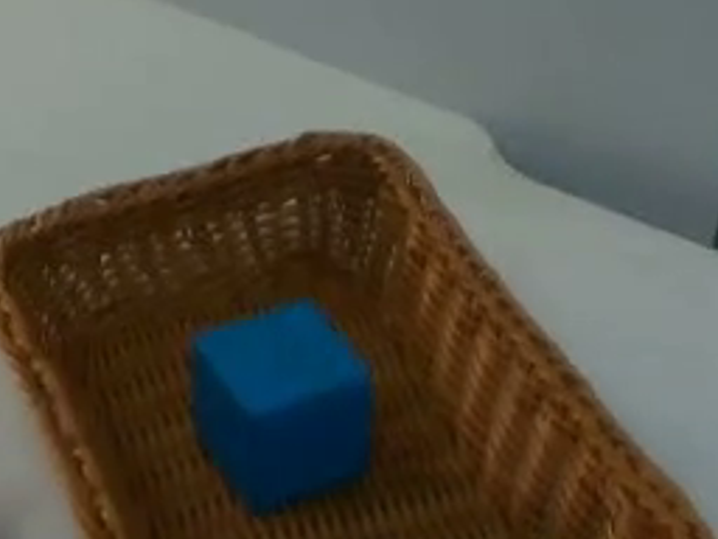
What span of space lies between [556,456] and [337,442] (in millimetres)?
78

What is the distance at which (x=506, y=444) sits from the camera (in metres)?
0.633

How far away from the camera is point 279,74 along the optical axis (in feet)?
3.001

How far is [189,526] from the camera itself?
62.2 cm

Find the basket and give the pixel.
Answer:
(105, 517)

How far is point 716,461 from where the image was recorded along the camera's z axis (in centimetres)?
68.2

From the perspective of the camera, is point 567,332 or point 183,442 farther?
point 567,332

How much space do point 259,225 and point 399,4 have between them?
0.638 ft

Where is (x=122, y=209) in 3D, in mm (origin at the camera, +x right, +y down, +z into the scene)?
(-97, -25, 701)

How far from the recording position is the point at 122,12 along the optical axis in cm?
96.4

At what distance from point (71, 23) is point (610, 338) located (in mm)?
378

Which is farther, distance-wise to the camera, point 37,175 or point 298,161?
point 37,175

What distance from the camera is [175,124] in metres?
0.872

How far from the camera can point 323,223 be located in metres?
0.736

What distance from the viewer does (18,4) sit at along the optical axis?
970mm

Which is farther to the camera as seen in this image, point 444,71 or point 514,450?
point 444,71

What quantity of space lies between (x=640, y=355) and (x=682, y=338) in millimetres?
22

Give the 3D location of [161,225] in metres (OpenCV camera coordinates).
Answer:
(-0.082, -0.018, 0.710)

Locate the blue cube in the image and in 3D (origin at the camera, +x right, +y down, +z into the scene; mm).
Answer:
[284, 402], at (-26, 46, 596)
